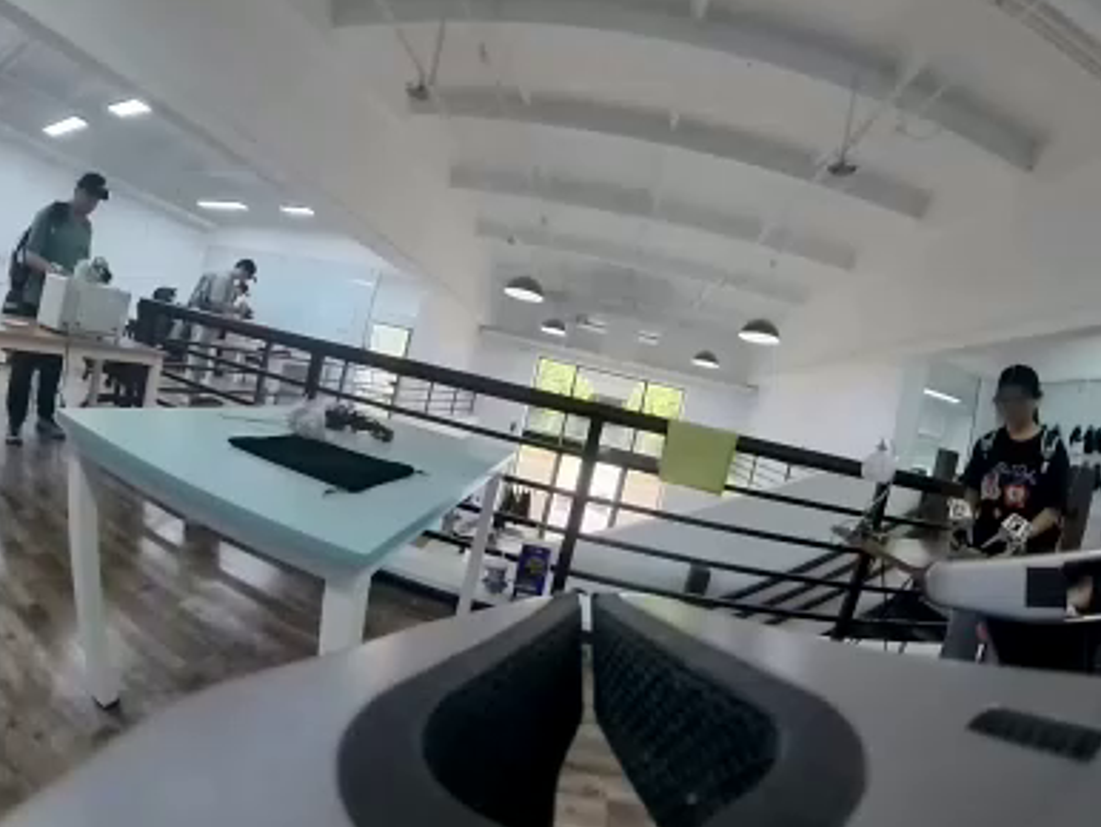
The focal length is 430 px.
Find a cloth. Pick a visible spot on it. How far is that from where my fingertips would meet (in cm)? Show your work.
Where the fingertips would meet: pixel (607, 587), depth: about 11.0 cm
Cloth: pixel (700, 451), depth: about 175.0 cm
Forward = object depth - fingertip depth = 175.0 - 11.0 = 164.0 cm
Right of the fingertips: about 50.3 cm
Down from the fingertips: about 20.6 cm
Straight-line distance = sqrt(forward^2 + right^2 + down^2) = sqrt(164.0^2 + 50.3^2 + 20.6^2) = 172.8 cm
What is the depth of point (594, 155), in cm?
447.0
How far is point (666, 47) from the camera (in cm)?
271.7
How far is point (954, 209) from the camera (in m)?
3.381
